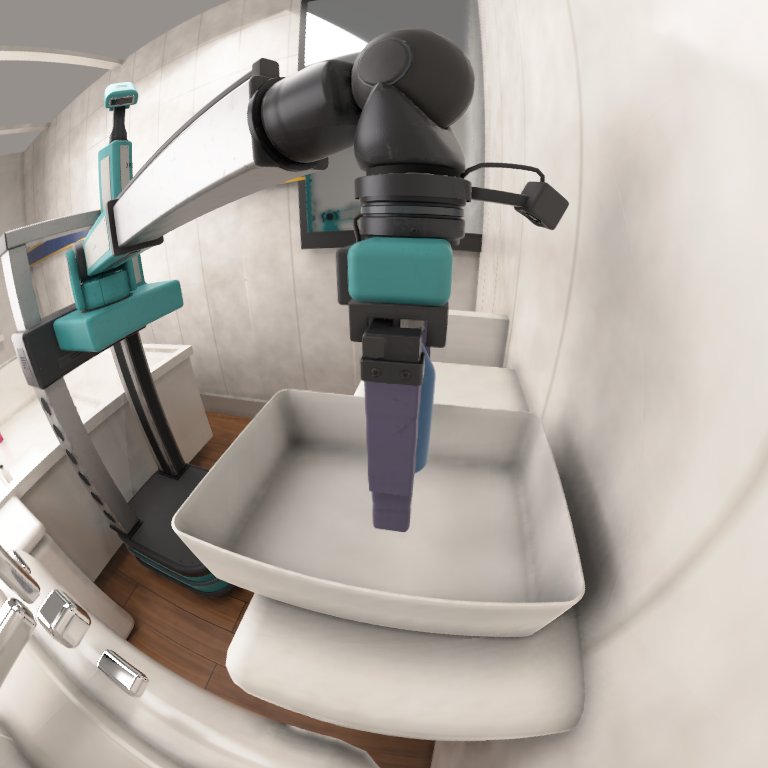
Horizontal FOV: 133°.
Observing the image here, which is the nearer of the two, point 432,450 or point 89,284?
point 432,450

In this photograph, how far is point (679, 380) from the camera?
0.138 meters

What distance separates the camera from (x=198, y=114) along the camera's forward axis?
0.725ft

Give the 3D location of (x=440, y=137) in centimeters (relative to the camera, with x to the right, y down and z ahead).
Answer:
(2.9, -12.8, 13.7)

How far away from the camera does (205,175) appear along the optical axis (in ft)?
0.681

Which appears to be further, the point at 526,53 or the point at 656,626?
the point at 526,53

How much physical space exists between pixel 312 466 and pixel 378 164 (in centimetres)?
32.1

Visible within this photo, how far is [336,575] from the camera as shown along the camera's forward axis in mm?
251

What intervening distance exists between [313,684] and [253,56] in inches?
84.52

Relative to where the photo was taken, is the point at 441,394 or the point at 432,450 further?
the point at 441,394

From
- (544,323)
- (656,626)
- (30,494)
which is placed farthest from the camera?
(30,494)

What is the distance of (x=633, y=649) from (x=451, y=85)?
0.339 meters

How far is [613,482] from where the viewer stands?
0.204m

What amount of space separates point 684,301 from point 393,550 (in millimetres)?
296

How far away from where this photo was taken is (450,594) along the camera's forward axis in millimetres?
233

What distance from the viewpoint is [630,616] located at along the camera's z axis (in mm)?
132

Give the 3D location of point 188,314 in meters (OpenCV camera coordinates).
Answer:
(-1.228, -0.437, 1.800)

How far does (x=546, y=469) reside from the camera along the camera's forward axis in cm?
27.5

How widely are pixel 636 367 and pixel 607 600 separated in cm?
17.2

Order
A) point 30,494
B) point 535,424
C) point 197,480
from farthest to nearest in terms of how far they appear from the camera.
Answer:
point 197,480, point 30,494, point 535,424

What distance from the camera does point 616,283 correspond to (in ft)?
0.715

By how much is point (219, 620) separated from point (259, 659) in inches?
43.25

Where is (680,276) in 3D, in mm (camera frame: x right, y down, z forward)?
(176, -64, 133)
